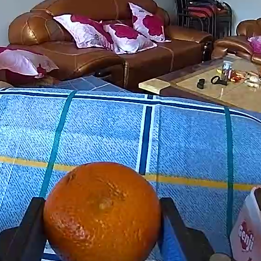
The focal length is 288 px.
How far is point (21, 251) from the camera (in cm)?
7.7
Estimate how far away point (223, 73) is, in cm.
156.2
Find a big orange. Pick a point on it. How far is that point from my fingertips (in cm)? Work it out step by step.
Where the fingertips would meet: pixel (101, 209), depth ≈ 12.9 cm
Big orange: pixel (102, 218), depth ≈ 9.2 cm
Forward = object depth − fingertip depth = 9.2 − 12.9 = -3.7 cm
Right of the fingertips ≈ 0.0 cm
Down from the fingertips ≈ -0.7 cm
Total distance = √(forward² + right² + down²) = √((-3.7)² + 0.0² + (-0.7)²) = 3.8 cm
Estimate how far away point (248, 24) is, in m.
3.170
